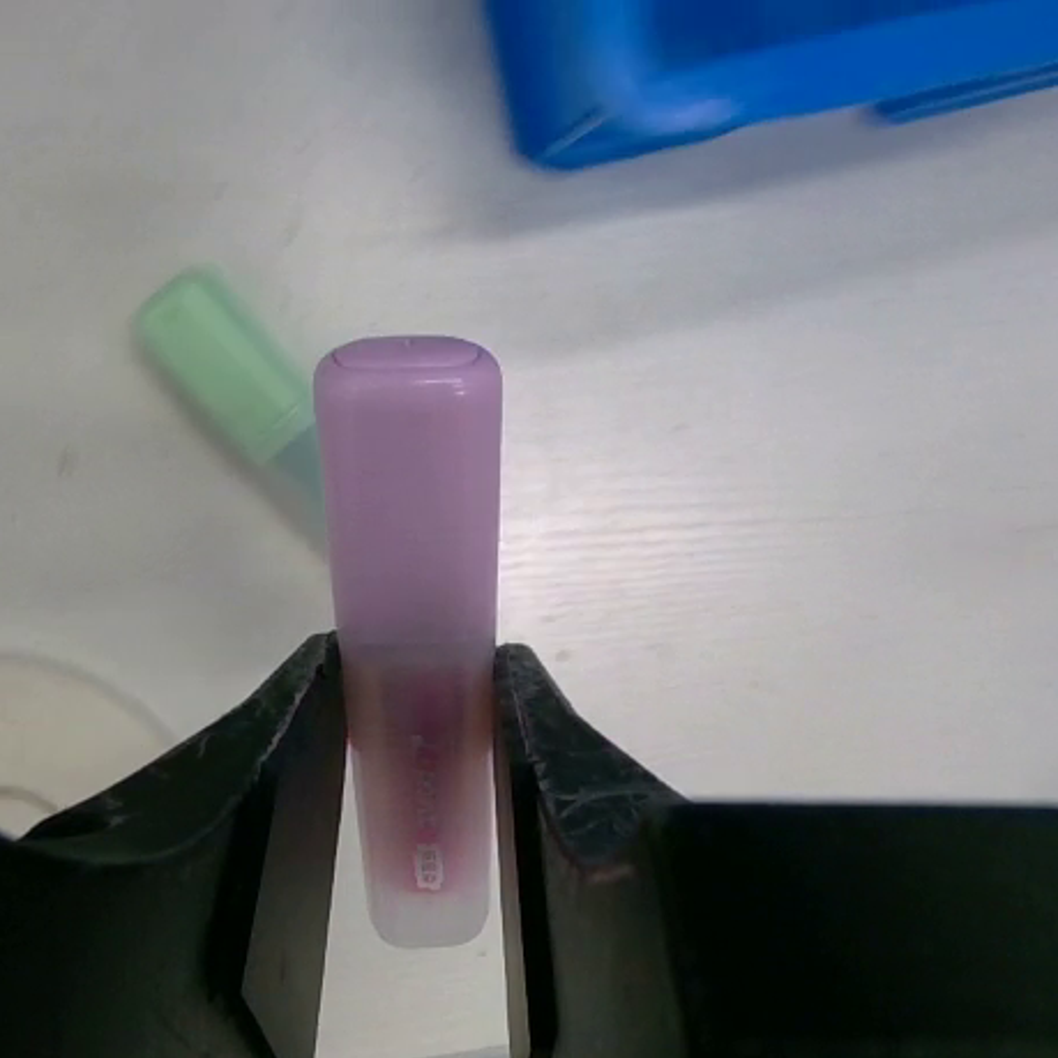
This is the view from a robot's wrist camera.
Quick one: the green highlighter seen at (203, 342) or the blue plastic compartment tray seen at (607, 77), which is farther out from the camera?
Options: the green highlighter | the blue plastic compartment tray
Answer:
the green highlighter
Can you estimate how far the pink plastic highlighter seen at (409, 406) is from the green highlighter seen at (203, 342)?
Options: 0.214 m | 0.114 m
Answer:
0.114 m
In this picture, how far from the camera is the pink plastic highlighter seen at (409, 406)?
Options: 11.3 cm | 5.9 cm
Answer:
11.3 cm
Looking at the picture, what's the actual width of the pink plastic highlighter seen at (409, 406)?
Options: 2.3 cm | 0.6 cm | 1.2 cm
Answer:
2.3 cm
